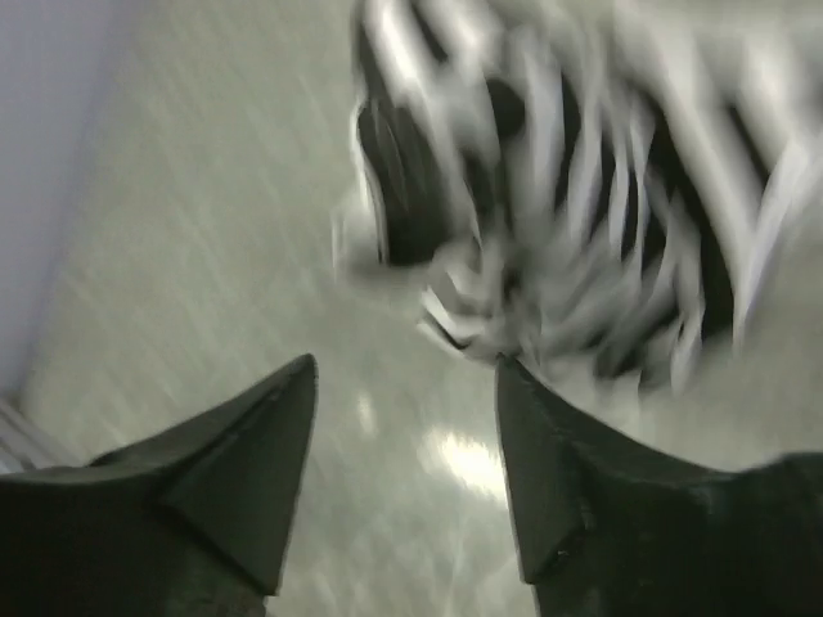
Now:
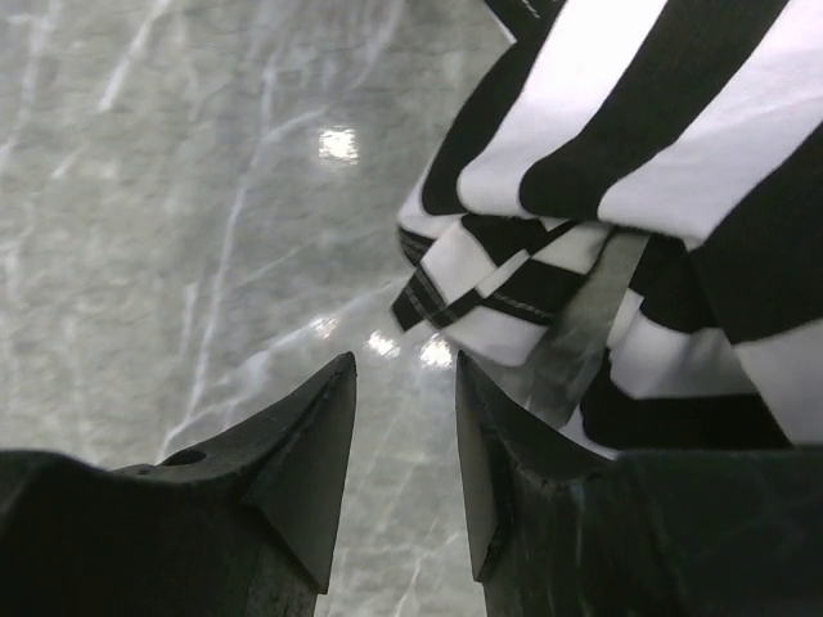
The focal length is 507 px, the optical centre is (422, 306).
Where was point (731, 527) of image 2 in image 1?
on the gripper
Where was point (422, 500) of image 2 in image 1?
[370, 359]
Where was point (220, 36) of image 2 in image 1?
[338, 136]
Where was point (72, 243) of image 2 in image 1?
[243, 218]
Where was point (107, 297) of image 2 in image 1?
[250, 246]
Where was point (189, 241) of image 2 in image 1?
[298, 222]
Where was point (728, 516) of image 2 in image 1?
on the gripper
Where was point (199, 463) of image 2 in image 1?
on the gripper
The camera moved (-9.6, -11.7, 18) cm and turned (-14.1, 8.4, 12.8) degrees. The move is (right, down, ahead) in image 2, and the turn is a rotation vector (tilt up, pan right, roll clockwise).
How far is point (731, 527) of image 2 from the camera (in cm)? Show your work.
In image 1: it moves with the camera, so can't triangulate
Depth by eye ≈ 3.1 cm
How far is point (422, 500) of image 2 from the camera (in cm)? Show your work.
In image 1: (370, 359)
Lens distortion: small
With the camera's turn undone = (370, 359) rotated by (14.1, -8.4, -12.8) degrees = (293, 253)
Parallax in y = 253 - 500 = -247 px
Pixels from centre = 253 - 306 = -53 px
Depth = (focal length · move down - pixels from centre · move ahead) / parallax = (507 · (-11.7) - (-53) · 18) / (-247) = (-5931.9 - (-954)) / (-247) = -4977.9 / (-247) = 20.2 cm
